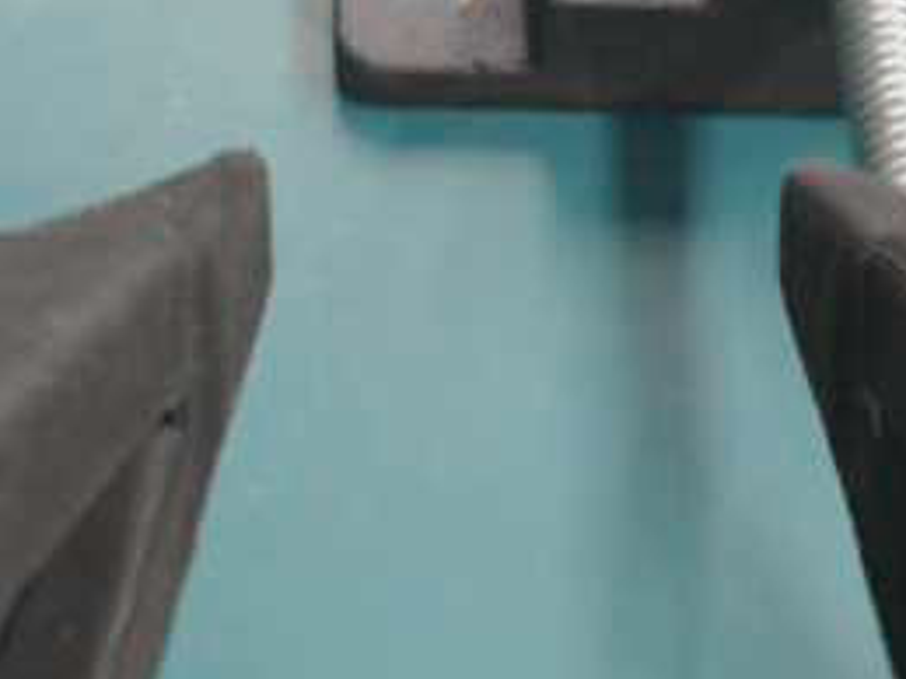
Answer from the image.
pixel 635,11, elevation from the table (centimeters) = 2.5
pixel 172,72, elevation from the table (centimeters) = 0.0
